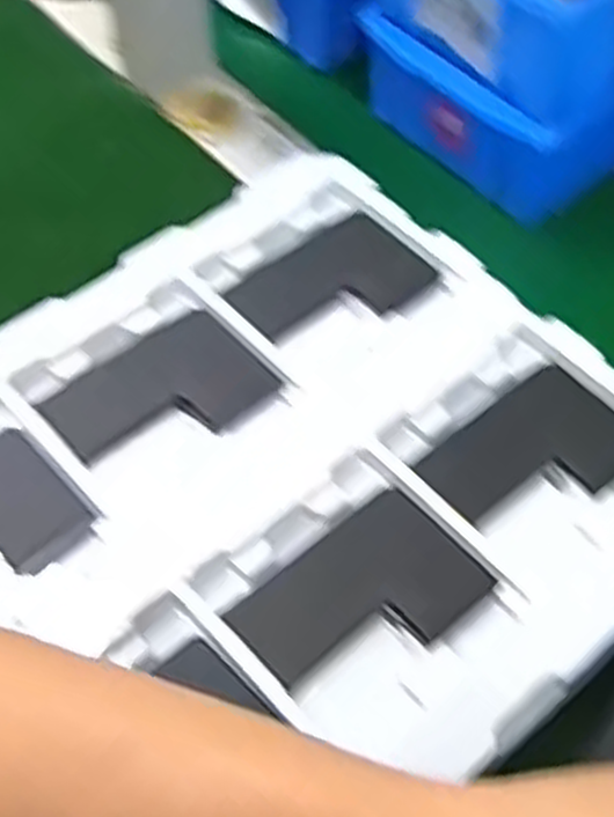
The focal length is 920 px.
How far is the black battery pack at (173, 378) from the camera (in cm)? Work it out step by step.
Edges: (72, 451), (244, 346)
True size ≈ 9.1 cm
Size in the image = sqrt((244 - 72)^2 + (451 - 346)^2) = 202 px
Depth = focal length * true size / size in the image = 920 * 9.1 / 202 = 41.4 cm
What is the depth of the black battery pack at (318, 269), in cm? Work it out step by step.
Edges: (259, 331), (407, 244)
True size ≈ 8.4 cm
Size in the image = sqrt((407 - 259)^2 + (331 - 244)^2) = 172 px
Depth = focal length * true size / size in the image = 920 * 8.4 / 172 = 44.9 cm
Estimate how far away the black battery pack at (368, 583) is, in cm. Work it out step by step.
Edges: (272, 673), (448, 534)
True size ≈ 8.8 cm
Size in the image = sqrt((448 - 272)^2 + (673 - 534)^2) = 224 px
Depth = focal length * true size / size in the image = 920 * 8.8 / 224 = 36.1 cm
